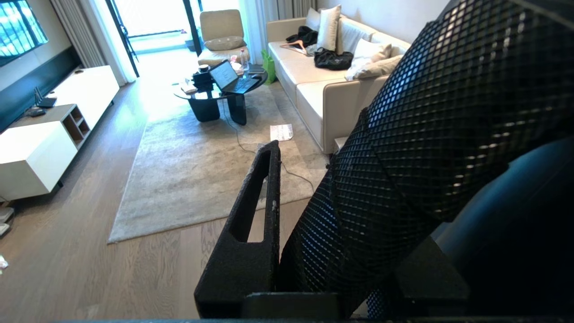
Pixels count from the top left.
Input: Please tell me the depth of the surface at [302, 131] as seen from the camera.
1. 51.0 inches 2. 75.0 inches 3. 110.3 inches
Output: 3
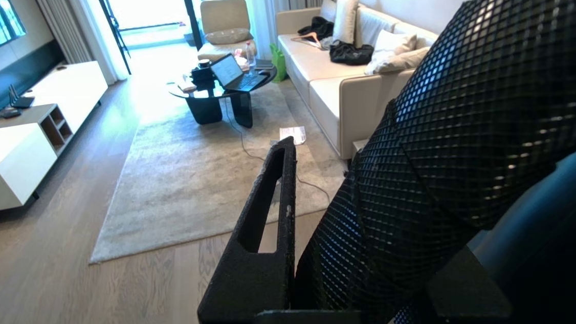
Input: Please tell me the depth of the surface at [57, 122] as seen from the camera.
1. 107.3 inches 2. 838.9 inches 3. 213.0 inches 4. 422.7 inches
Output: 1
